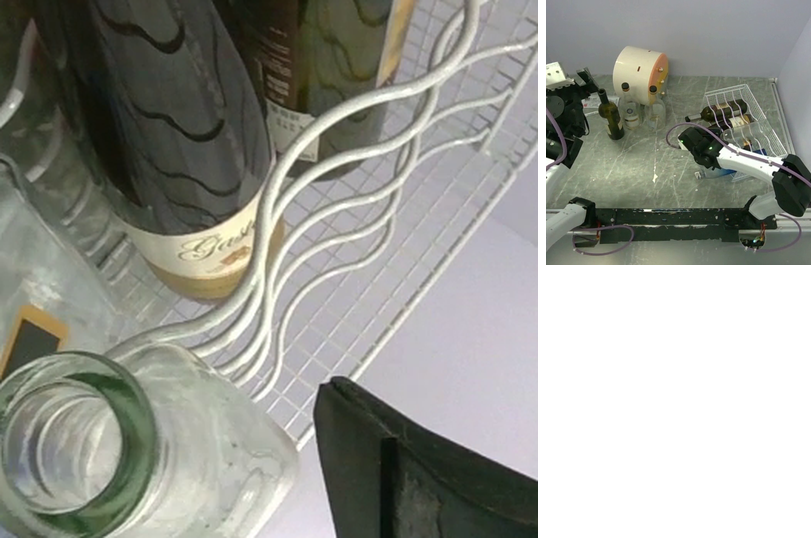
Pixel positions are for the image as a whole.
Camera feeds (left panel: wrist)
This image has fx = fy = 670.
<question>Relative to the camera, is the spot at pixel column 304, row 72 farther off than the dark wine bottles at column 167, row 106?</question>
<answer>Yep</answer>
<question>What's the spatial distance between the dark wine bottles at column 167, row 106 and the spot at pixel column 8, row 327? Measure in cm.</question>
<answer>8.4</answer>
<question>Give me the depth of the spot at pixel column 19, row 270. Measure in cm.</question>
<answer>16.2</answer>
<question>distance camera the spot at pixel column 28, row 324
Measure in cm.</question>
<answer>17.6</answer>
